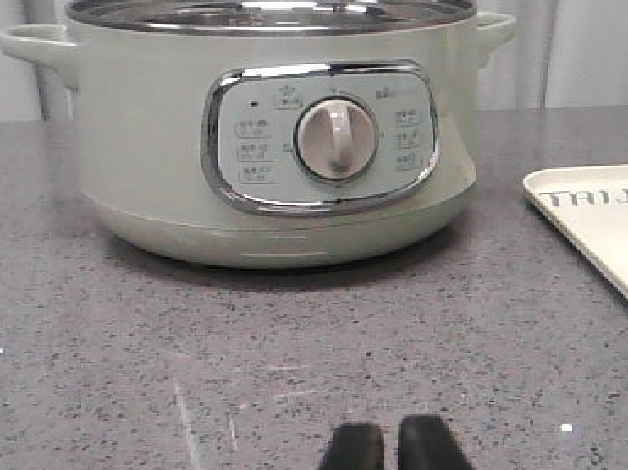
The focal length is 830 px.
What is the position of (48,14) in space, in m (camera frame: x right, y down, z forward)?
(-0.245, -0.205, 0.810)

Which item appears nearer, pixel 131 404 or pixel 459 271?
pixel 131 404

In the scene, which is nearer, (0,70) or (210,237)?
(210,237)

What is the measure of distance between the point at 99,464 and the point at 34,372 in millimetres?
81

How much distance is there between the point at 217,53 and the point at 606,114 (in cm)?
54.9

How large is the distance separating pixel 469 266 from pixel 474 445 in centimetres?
17.4

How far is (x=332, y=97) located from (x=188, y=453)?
0.183 m

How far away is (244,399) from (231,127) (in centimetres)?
13.4

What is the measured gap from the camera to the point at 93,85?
44.9 centimetres

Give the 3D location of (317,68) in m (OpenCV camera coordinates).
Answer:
(0.002, -0.080, 0.405)

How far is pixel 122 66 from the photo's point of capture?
428 millimetres

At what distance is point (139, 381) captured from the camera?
0.369 metres

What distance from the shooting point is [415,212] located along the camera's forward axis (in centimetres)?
45.1

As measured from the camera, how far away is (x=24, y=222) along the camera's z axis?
0.563 meters

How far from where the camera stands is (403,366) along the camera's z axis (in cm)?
37.1

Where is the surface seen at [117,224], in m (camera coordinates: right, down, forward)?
(-0.107, -0.006, 0.468)

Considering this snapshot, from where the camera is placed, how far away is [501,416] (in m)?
0.332

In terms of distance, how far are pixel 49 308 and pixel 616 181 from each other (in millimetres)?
396

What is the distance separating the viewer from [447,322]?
1.342ft

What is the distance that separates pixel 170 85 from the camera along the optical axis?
41.7 centimetres

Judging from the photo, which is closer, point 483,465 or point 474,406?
point 483,465

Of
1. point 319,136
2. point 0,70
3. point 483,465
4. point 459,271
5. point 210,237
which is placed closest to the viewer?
point 483,465

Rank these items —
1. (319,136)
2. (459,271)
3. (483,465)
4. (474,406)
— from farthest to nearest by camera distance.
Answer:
(459,271)
(319,136)
(474,406)
(483,465)
